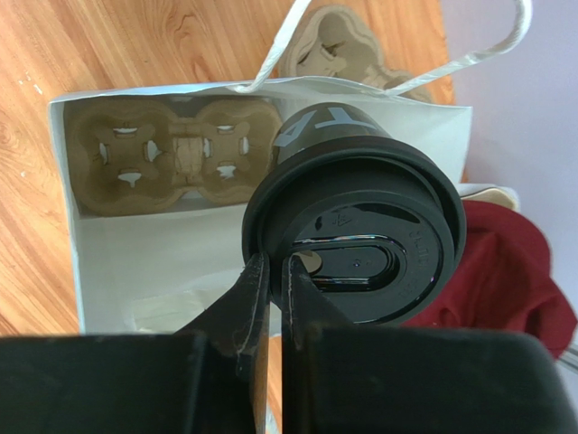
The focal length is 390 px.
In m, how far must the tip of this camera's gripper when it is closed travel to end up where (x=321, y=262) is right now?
0.019

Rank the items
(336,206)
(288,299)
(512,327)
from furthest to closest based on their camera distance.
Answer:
(512,327), (336,206), (288,299)

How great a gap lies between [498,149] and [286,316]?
0.581m

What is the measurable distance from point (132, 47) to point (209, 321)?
0.366 metres

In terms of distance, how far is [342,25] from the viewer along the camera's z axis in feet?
1.324

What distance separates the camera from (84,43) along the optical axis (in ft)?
1.141

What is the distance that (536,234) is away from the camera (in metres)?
0.453

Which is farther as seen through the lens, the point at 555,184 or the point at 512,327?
the point at 555,184

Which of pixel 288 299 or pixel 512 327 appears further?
pixel 512 327

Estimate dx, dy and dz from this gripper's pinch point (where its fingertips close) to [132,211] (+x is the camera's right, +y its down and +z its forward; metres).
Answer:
(-0.143, -0.022, 0.216)

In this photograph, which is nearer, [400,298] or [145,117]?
[400,298]

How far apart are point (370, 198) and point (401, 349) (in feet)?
0.339

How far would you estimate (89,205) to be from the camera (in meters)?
0.346

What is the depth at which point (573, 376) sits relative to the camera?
0.615 m

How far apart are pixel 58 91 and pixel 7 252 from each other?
0.532 ft

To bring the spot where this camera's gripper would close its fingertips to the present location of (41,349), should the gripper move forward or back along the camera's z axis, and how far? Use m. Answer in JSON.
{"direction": "back", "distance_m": 0.117}

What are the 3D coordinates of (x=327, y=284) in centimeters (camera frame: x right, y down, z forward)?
(1.5, 2.7, 15.5)

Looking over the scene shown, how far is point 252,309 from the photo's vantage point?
0.290ft

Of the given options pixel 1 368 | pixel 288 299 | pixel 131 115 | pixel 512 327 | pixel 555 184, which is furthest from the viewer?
pixel 555 184

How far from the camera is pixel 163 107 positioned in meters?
0.354

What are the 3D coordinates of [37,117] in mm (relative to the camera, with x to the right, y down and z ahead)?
(-231, -92, 346)

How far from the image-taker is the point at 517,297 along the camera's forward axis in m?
0.391

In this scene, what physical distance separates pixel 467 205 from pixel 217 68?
0.328 metres

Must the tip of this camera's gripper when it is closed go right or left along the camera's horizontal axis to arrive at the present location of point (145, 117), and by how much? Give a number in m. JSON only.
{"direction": "left", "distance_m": 0.129}

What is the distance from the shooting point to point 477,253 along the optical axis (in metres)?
0.433

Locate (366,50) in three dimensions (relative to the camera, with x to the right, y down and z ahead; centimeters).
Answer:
(8.4, -18.3, 42.7)

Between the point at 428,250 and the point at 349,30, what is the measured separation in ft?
1.085
